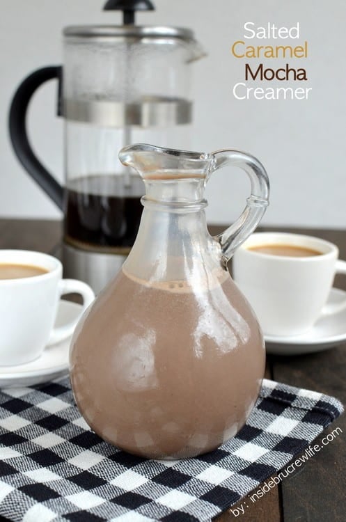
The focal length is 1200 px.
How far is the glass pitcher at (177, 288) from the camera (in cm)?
52.1
